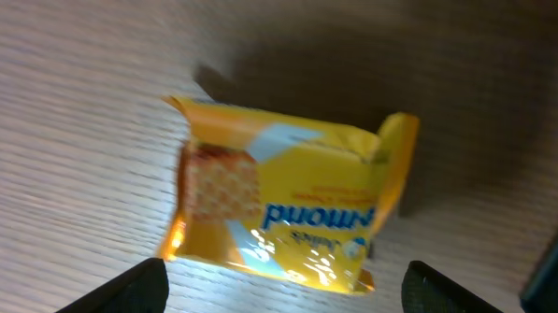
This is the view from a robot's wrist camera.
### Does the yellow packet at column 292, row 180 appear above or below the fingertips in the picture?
above

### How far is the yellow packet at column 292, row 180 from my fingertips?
approx. 0.032 metres

